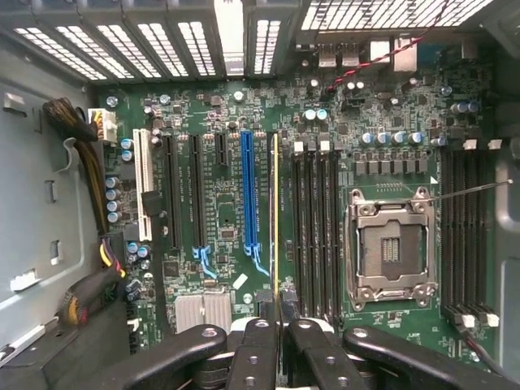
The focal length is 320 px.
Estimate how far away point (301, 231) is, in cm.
26.3
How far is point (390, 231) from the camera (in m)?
0.266
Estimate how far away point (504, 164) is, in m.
0.264
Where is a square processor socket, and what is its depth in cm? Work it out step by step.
Pixel: (390, 248)
Endpoints: (388, 200), (392, 300)
Apparent span = √((392 − 388)² + (300 − 200)²) = 100 px
Actual span ≈ 8.4 cm
Depth = focal length × actual span ÷ apparent span = 320 × 8.4 ÷ 100 = 26.9 cm
